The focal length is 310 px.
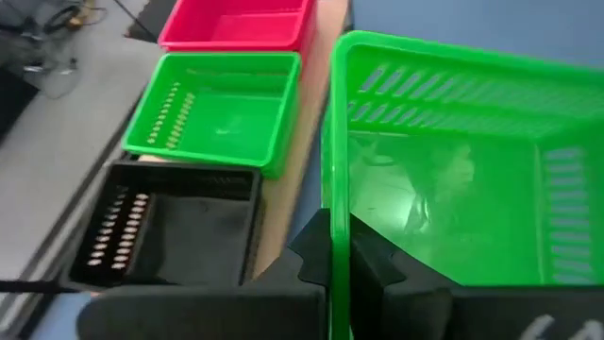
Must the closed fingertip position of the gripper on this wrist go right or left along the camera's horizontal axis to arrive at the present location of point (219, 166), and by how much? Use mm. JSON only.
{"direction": "left", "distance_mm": 83}

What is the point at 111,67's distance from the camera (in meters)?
2.037

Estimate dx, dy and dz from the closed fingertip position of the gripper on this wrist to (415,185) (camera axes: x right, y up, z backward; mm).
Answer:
(54, 12, -66)

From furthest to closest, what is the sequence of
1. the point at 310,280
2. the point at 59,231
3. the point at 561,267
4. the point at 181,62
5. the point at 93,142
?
the point at 93,142 → the point at 59,231 → the point at 181,62 → the point at 561,267 → the point at 310,280

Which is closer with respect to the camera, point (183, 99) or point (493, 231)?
point (493, 231)

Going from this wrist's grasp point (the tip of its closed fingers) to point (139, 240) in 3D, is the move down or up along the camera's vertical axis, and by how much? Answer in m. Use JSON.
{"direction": "down", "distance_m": 0.052}

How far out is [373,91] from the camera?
5.44 inches

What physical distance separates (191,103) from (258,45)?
0.124 meters

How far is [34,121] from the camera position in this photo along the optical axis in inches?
78.18

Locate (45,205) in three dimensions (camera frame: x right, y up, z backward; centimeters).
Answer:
(-141.5, -17.8, -165.2)

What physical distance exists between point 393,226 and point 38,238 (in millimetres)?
2030

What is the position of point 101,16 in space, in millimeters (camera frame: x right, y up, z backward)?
(-1563, 1204, -2325)

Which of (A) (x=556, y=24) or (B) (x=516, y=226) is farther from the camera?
(A) (x=556, y=24)

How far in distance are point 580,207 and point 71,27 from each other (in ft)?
10.397

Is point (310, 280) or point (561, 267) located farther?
point (561, 267)

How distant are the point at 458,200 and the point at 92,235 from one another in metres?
0.302

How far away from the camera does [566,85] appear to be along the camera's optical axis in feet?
0.453

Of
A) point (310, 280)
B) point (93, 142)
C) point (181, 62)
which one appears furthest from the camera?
point (93, 142)

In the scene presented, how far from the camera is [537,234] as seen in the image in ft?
0.602

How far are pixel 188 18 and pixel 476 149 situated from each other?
1.081 ft

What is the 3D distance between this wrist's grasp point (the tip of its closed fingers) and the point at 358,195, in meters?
0.063

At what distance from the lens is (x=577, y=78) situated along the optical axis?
0.439ft

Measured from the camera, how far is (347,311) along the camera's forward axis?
0.265 feet

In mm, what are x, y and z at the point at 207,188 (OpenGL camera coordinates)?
(-96, -15, -302)

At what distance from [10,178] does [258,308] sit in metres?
2.500

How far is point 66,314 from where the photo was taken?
353 millimetres

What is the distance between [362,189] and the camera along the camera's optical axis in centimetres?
17.0
